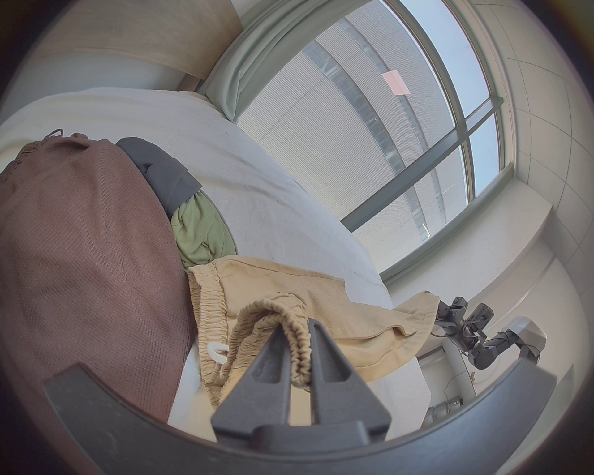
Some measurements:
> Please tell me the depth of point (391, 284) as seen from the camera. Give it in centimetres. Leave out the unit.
185.4
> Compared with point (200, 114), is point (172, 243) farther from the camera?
No
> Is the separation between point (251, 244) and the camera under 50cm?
Yes
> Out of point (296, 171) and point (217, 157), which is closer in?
point (217, 157)
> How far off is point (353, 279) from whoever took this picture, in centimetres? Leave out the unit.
67.5
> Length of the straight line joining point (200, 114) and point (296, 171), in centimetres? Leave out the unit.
80.2
